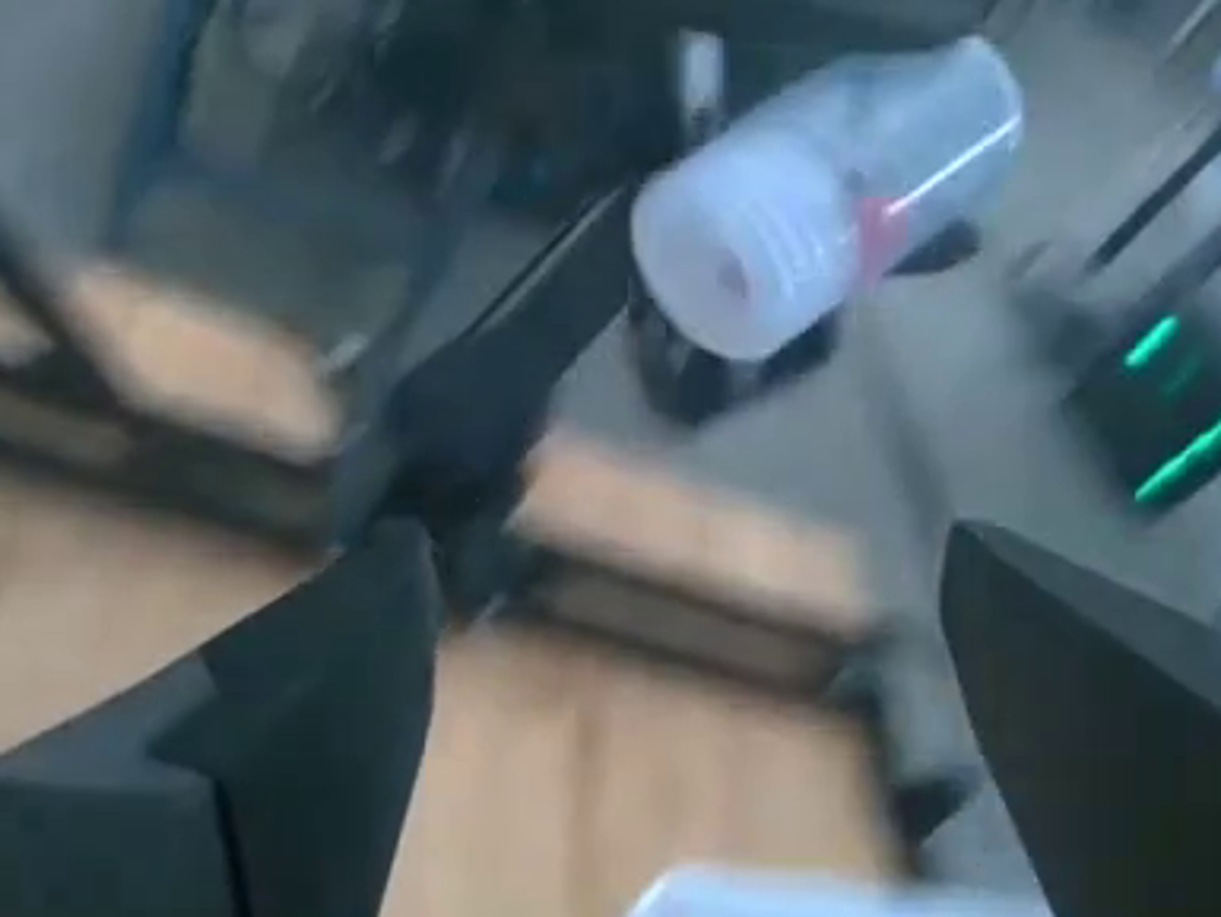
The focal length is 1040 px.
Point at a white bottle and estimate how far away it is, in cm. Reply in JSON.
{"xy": [864, 160], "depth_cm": 18.7}
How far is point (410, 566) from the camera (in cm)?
10.3
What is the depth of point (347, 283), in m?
2.064
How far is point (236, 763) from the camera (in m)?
0.065
